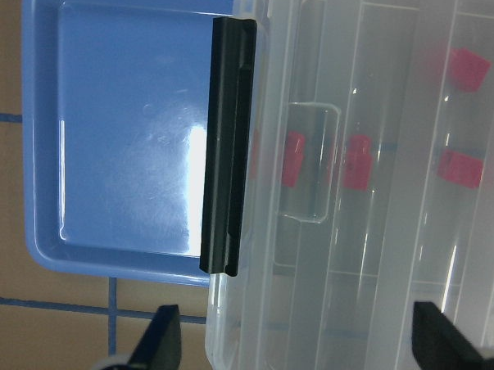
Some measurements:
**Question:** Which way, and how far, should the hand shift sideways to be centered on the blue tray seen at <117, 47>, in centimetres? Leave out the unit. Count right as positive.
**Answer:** -17.7

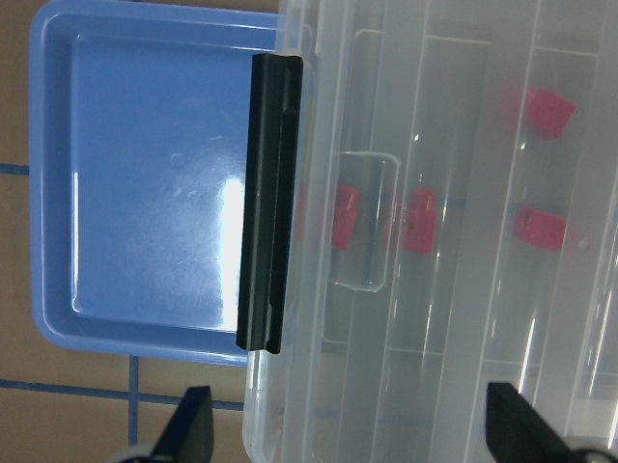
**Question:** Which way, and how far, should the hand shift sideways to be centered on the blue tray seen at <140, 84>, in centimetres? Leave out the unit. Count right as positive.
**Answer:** -17.7

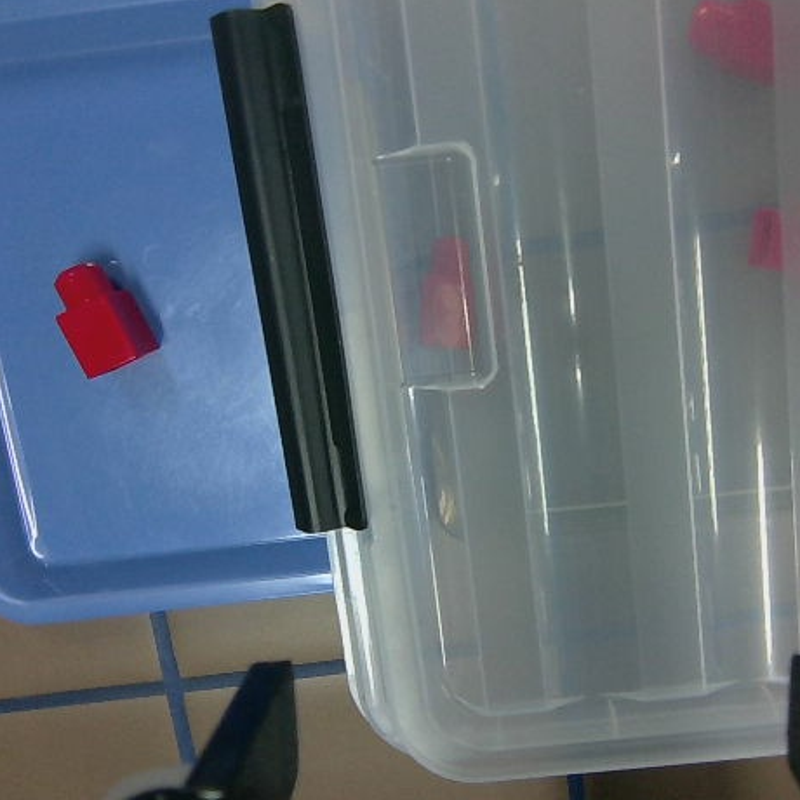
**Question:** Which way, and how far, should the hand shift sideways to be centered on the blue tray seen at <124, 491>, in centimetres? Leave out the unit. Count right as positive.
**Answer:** -21.7

